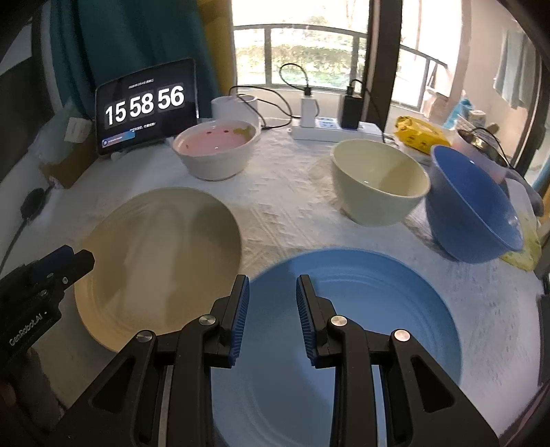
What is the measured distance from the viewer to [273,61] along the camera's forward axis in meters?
1.443

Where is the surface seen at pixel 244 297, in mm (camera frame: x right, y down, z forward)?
(-13, 35, 98)

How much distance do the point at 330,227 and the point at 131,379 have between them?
0.731 ft

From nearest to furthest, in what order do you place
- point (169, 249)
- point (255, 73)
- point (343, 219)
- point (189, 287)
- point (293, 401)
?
point (293, 401), point (189, 287), point (169, 249), point (343, 219), point (255, 73)

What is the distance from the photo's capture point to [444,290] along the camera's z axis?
0.165m

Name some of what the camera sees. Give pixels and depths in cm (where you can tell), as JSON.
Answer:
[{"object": "cream bowl", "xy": [378, 182], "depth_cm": 26.2}, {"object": "yellow packet", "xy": [419, 134], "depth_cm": 30.1}, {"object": "cream plate", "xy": [162, 261], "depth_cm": 19.9}, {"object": "blue bowl", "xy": [474, 213]}, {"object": "blue plate", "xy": [395, 304], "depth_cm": 15.8}]

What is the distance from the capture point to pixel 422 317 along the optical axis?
0.460 feet

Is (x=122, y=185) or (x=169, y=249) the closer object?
(x=169, y=249)

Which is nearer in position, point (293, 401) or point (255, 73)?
point (293, 401)

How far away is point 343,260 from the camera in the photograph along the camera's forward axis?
18.0 centimetres

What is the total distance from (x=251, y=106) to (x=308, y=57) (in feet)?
5.354

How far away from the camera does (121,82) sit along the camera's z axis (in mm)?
295

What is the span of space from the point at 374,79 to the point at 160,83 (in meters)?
0.494

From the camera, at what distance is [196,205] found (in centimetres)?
23.2

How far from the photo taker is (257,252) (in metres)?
0.210

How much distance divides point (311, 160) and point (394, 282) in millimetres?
229

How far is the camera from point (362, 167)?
0.842ft

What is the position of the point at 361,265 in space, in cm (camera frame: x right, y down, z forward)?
(8.2, 3.8, 17.9)
